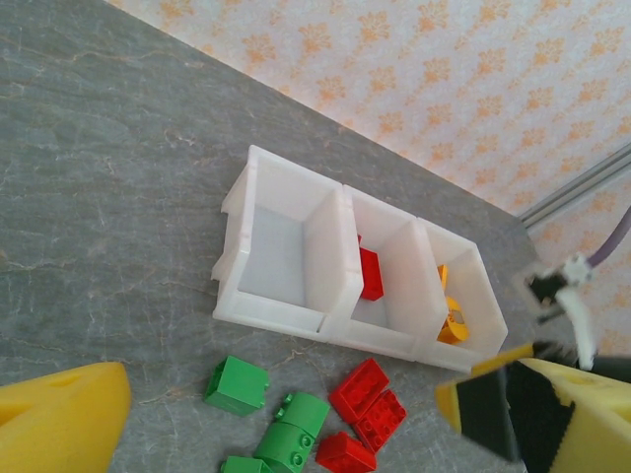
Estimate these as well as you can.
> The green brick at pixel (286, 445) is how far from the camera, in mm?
Approx. 311 mm
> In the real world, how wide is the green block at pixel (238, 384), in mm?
Approx. 45 mm
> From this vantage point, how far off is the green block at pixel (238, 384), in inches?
Approx. 12 in
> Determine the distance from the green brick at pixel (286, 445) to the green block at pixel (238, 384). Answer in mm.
Approx. 63 mm
